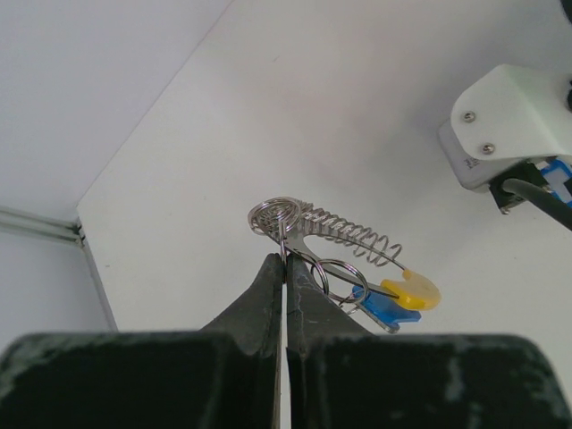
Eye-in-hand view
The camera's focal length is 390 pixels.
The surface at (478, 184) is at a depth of 0.185 m.
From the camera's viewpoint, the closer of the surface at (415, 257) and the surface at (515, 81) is the surface at (515, 81).
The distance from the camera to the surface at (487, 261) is 0.336 m.
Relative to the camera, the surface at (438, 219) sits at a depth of 0.369 m.
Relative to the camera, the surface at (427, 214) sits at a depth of 0.376 m.
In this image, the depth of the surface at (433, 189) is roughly 0.379 m.
